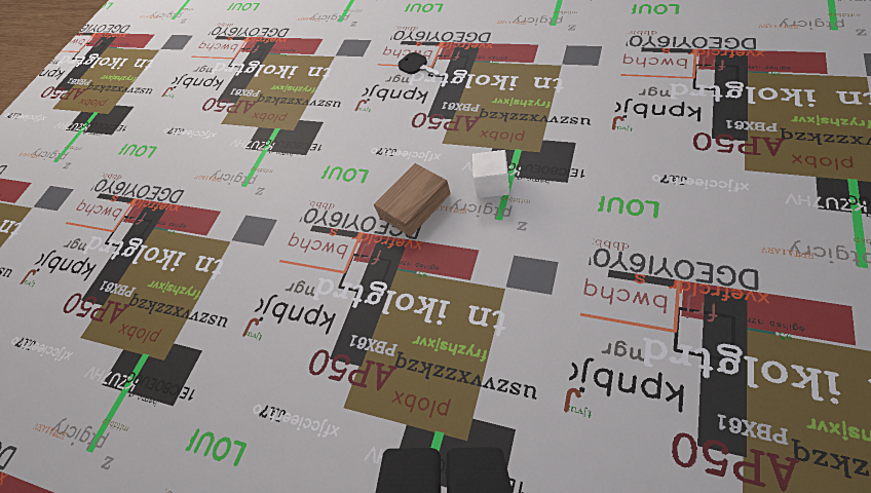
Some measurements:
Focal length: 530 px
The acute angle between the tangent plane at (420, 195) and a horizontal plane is 0°.
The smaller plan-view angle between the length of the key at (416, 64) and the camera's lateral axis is 42°.
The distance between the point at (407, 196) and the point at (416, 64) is 19.0 cm.
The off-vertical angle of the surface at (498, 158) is 90°.
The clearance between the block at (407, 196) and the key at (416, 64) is 13.3 cm.
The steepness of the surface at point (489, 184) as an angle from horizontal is 90°.
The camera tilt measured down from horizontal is 55°.
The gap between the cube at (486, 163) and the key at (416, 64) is 14.0 cm.
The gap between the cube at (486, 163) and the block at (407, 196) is 2.3 cm.
